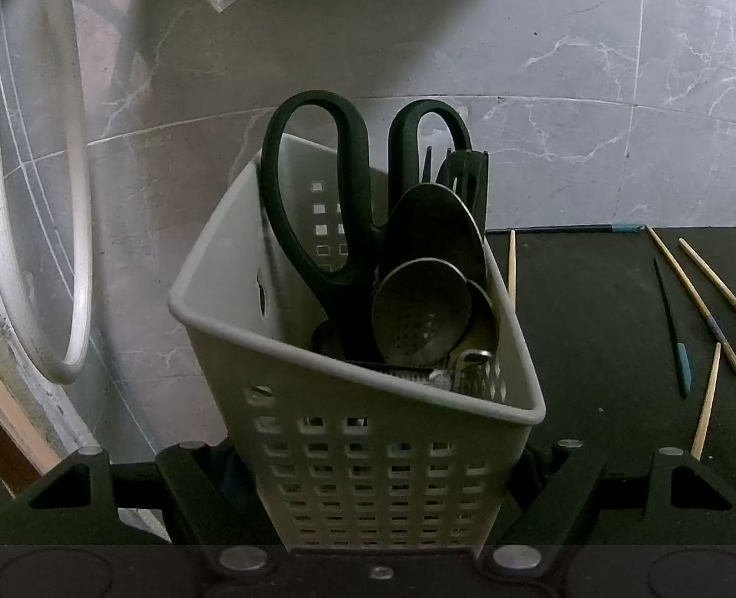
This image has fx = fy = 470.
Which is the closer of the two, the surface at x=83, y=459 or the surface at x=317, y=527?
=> The surface at x=83, y=459.
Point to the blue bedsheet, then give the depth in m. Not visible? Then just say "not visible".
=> not visible
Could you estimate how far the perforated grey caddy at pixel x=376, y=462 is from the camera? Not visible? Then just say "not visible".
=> 0.109 meters.
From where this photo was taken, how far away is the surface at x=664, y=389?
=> 0.269 meters.
